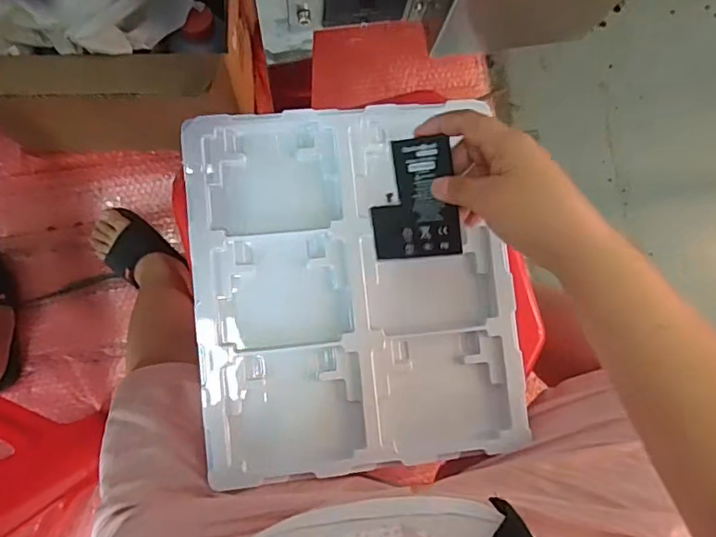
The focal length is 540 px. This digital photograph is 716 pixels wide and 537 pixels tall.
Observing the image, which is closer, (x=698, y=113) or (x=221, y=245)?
(x=221, y=245)

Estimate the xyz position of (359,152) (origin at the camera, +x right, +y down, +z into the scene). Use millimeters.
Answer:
(1, -105, 489)

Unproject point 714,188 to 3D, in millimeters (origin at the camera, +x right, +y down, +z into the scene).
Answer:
(700, -157, 1061)

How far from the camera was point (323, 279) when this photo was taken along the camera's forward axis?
48.0 cm

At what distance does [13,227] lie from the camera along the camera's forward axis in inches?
36.32

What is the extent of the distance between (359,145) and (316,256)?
0.107m

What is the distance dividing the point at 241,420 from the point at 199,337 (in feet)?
0.262

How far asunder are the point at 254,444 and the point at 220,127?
0.276 meters

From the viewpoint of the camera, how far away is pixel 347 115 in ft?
1.592

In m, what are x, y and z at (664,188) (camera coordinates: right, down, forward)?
(0.596, -0.156, 1.050)

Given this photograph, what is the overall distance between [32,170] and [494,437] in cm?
83.6

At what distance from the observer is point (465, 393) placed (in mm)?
487

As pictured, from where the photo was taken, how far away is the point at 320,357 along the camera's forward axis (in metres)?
0.472

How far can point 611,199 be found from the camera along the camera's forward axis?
1043 mm

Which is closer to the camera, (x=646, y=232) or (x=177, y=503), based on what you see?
(x=177, y=503)

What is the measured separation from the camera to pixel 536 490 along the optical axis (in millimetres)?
423

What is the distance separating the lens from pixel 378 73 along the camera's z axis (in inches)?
37.92

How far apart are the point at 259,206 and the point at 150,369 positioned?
8.40 inches

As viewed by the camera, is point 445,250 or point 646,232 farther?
point 646,232

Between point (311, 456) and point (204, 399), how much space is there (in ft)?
0.336

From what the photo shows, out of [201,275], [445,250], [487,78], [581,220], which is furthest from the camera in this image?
[487,78]

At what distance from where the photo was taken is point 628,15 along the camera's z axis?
3.507 feet

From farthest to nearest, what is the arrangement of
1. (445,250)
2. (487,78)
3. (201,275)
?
(487,78) > (201,275) > (445,250)
